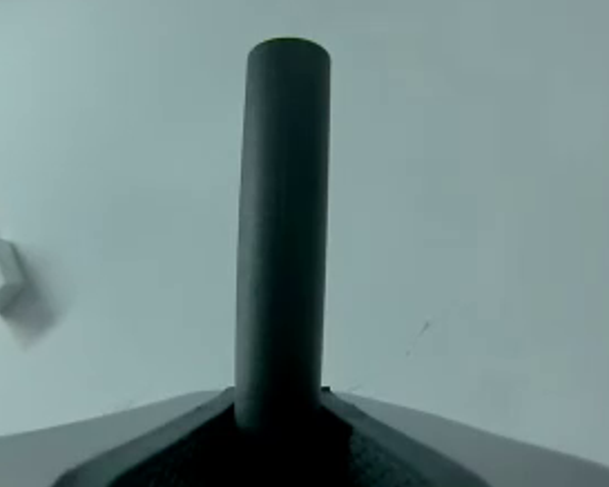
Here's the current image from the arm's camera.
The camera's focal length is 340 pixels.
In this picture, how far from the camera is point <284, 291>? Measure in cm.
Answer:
Close to 8.0 cm.
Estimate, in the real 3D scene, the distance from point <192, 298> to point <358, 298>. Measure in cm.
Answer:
About 19.0 cm apart.
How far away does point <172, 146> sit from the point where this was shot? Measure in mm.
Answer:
408 mm.
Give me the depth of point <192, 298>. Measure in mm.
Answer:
Estimated at 383 mm.
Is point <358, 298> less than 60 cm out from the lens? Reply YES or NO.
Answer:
YES
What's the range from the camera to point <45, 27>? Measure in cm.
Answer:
46.1 cm or so.
